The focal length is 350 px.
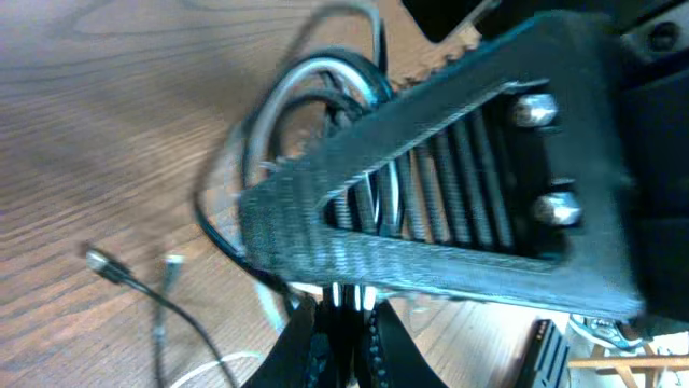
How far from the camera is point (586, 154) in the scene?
0.07m

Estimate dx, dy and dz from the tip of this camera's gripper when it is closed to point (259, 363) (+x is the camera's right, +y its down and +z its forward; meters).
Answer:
(-0.078, 0.119, 0.219)

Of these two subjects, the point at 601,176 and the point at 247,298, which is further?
the point at 247,298

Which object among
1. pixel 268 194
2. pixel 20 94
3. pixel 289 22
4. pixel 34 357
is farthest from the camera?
pixel 289 22

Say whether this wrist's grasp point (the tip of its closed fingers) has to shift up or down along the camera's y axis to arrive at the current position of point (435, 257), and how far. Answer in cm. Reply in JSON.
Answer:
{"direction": "up", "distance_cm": 2.1}

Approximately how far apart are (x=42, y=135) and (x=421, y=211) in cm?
34.1

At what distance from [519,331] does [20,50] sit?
678mm

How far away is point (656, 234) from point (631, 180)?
11 mm

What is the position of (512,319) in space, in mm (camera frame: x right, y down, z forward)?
(254, 191, 532)

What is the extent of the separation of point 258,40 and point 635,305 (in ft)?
1.55

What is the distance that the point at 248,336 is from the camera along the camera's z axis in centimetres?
31.7

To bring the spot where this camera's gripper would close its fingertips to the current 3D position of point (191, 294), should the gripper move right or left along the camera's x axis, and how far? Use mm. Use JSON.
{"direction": "left", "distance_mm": 135}

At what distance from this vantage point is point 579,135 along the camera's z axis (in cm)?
7.1

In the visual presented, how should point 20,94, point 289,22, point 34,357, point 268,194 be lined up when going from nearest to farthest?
point 268,194 → point 34,357 → point 20,94 → point 289,22

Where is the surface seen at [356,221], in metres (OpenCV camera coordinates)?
(0.002, 0.005, 0.072)

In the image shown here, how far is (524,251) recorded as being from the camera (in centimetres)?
7.8

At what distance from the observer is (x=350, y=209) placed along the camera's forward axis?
7.1cm

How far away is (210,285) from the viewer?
1.032 feet

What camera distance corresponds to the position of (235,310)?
1.045 feet

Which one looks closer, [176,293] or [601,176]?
[601,176]

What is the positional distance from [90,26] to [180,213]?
0.20 metres

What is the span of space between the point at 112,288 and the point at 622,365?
224.5 cm

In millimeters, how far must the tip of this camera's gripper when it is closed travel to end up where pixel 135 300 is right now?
255

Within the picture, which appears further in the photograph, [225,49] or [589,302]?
[225,49]

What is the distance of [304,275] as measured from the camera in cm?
6.6

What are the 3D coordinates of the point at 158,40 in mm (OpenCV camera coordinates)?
(-201, -165, 370)

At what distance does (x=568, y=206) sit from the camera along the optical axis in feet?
0.24
